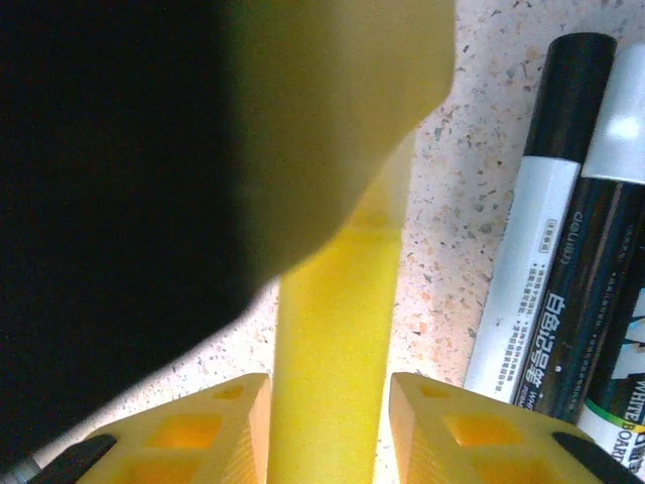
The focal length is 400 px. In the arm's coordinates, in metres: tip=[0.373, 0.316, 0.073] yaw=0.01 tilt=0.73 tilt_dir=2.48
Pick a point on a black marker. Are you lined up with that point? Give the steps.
Black marker: at (603, 222)
Spot straight below the gripper: (329, 392)
Error right in the picture: about 0.052 m
Error up in the picture: about 0.039 m
Picture right, in the arm's axes = (cos(yaw), sin(yaw)) = (cos(0.01), sin(0.01)) = (1.000, 0.010)
Picture up, in the arm's axes = (-sin(yaw), cos(yaw)) = (-0.010, 1.000)
Move = error right * picture right + error up * picture up = 0.052 * (1.000, 0.010) + 0.039 * (-0.010, 1.000) = (0.052, 0.040) m
Target = tip + move = (0.373, 0.316) + (0.052, 0.040) = (0.425, 0.356) m
Length of the move = sqrt(0.052^2 + 0.040^2) = 0.066 m
Lined up (within 0.02 m)? 0.066 >= 0.02, so no
